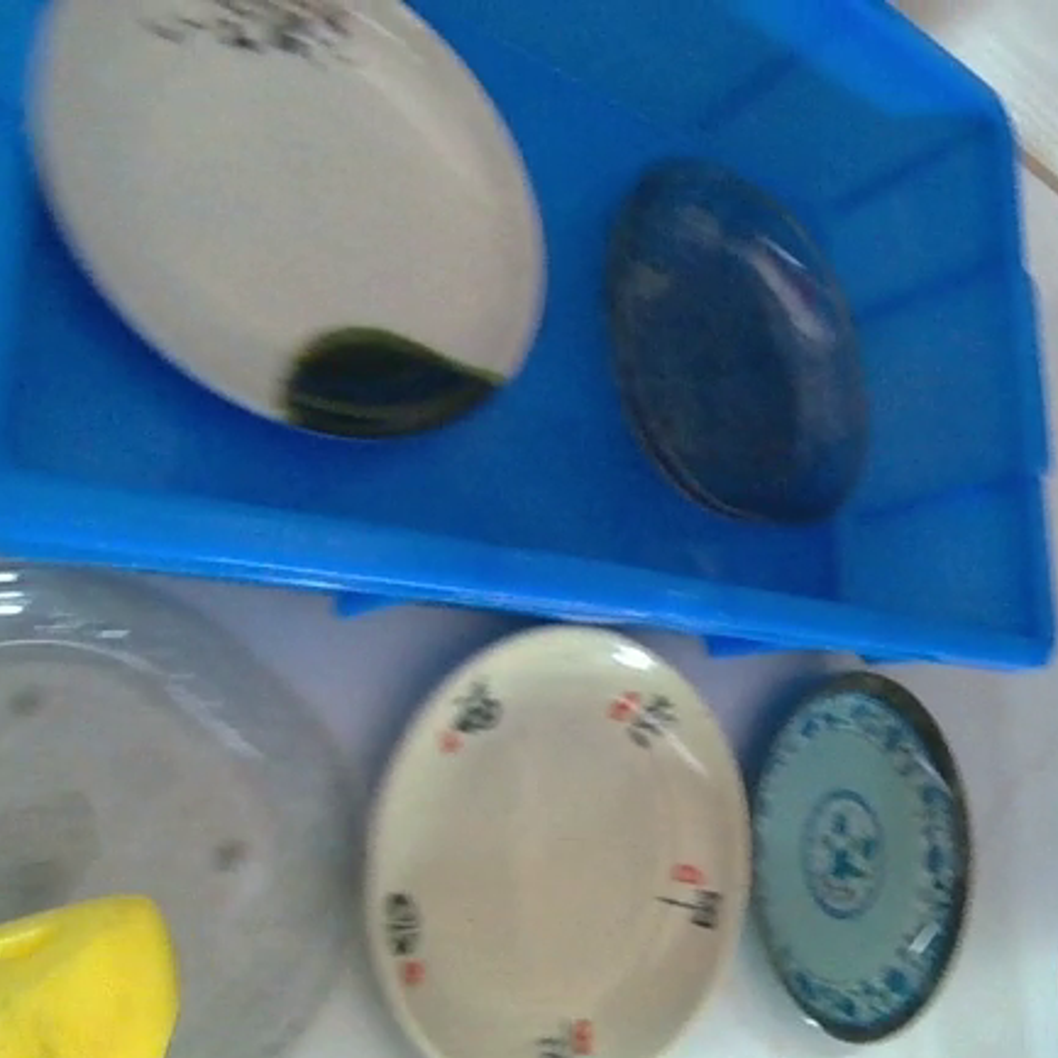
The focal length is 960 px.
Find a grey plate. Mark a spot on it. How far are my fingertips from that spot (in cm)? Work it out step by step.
Where the fingertips would meet: pixel (618, 942), depth ~ 9.4 cm
Grey plate: pixel (736, 343), depth ~ 39.4 cm
Ahead = object depth - fingertip depth = 39.4 - 9.4 = 30.0 cm
Right of the fingertips ~ 5.3 cm
Down from the fingertips ~ -13.4 cm
Total distance = sqrt(ahead**2 + right**2 + down**2) = sqrt(30.0**2 + 5.3**2 + (-13.4)**2) = 33.3 cm
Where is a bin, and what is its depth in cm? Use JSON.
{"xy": [956, 526], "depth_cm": 39.1}
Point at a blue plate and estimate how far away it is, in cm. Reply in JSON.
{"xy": [863, 856], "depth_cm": 42.1}
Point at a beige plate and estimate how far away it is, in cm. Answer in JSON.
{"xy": [282, 208], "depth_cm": 28.3}
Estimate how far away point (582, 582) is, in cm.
22.5
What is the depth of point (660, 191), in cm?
36.3
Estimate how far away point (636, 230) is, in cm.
35.4
